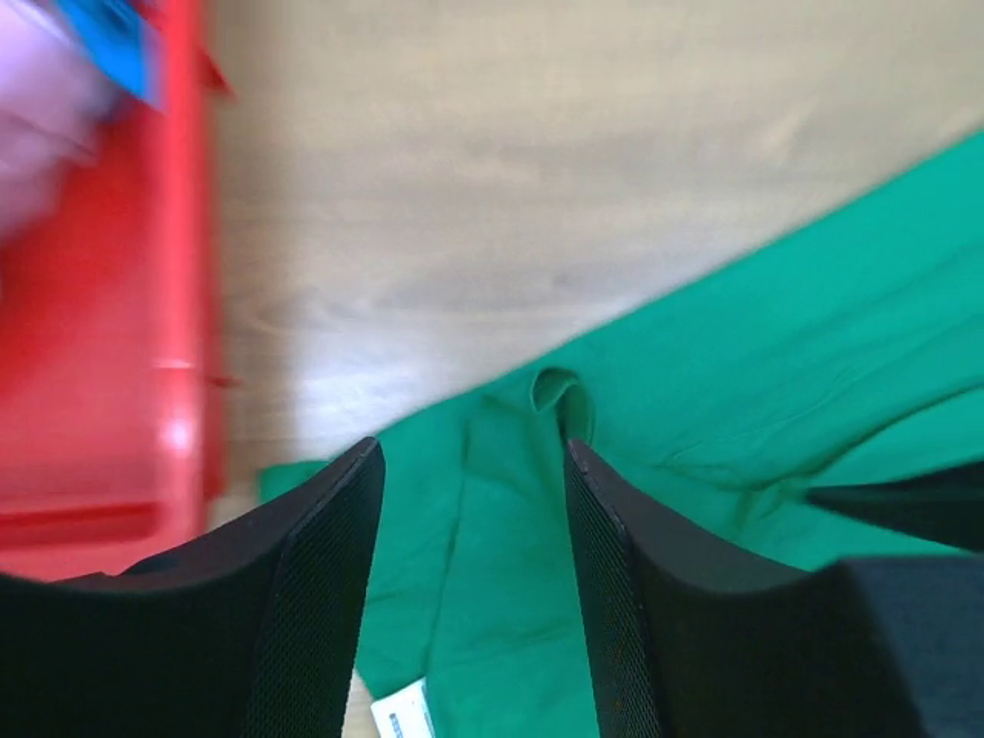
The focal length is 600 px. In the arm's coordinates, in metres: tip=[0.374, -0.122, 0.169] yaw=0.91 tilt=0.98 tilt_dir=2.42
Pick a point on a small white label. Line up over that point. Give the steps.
Small white label: at (411, 711)
Spot straight below the gripper: (454, 445)
Error right in the image ≈ -0.020 m
Error up in the image ≈ -0.129 m
Image right, in the arm's axes = (cos(yaw), sin(yaw)) = (cos(0.91), sin(0.91)) = (0.614, 0.790)
Image up, in the arm's axes = (-sin(yaw), cos(yaw)) = (-0.790, 0.614)
Move = error right * image right + error up * image up = -0.020 * (0.614, 0.790) + (-0.129) * (-0.790, 0.614) = (0.090, -0.095) m
Goal = tip + move = (0.374, -0.122) + (0.090, -0.095) = (0.464, -0.217) m
Length of the move = sqrt(0.090^2 + (-0.095)^2) = 0.131 m
Lined up already (within 0.02 m)? 0.131 >= 0.02, so no
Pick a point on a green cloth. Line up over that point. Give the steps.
Green cloth: at (821, 362)
Spot straight below the gripper: (454, 445)
Error right in the image ≈ 0.199 m
Error up in the image ≈ 0.045 m
Image right, in the arm's axes = (cos(yaw), sin(yaw)) = (cos(0.91), sin(0.91)) = (0.614, 0.790)
Image up, in the arm's axes = (-sin(yaw), cos(yaw)) = (-0.790, 0.614)
Move = error right * image right + error up * image up = 0.199 * (0.614, 0.790) + 0.045 * (-0.790, 0.614) = (0.087, 0.185) m
Goal = tip + move = (0.374, -0.122) + (0.087, 0.185) = (0.461, 0.063) m
Length of the move = sqrt(0.087^2 + 0.185^2) = 0.204 m
Lined up already (within 0.02 m)? 0.204 >= 0.02, so no
